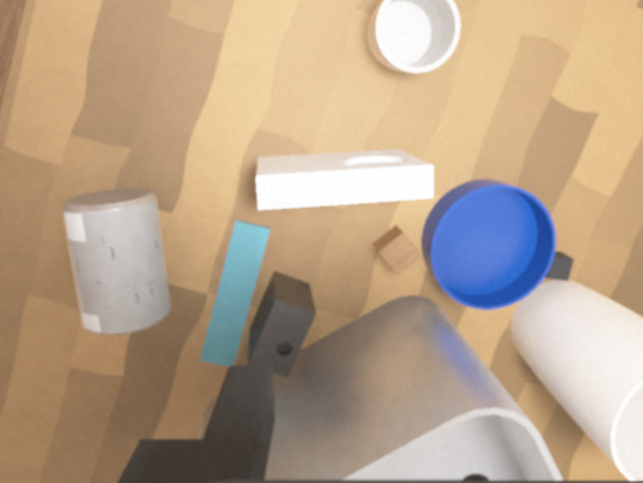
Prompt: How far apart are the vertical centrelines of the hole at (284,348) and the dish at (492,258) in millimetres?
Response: 211

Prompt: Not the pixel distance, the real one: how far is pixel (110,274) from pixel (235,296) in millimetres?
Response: 126

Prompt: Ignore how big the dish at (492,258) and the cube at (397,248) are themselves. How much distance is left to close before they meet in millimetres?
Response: 7

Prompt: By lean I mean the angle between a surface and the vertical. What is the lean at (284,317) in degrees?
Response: 90

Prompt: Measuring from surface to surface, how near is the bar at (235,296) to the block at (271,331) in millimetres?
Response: 6

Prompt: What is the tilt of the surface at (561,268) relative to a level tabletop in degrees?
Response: 0

